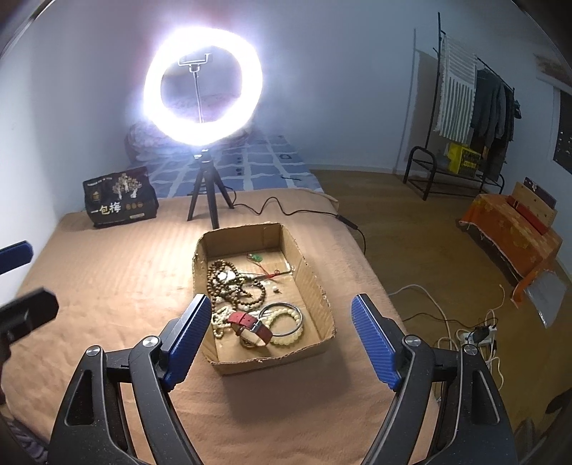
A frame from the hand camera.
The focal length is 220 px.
Query: Hey, which is nearer the camera, the surface at (x=258, y=166) or the surface at (x=384, y=311)?
Result: surface at (x=384, y=311)
Query: Hey, which is nearer the camera, the surface at (x=197, y=189) or the surface at (x=398, y=141)?
Result: surface at (x=197, y=189)
Query: Hey, which is nearer the camera, the surface at (x=344, y=83) or the surface at (x=285, y=163)?
Result: surface at (x=285, y=163)
Query: Based on this photo, what's the distance between the surface at (x=398, y=141) and the surface at (x=344, y=83) (millimeters)? Digits only.
Result: 752
Query: I need to know if the surface at (x=181, y=155) is closer than 2200 millimeters to the camera. (Y/N)
Result: Y
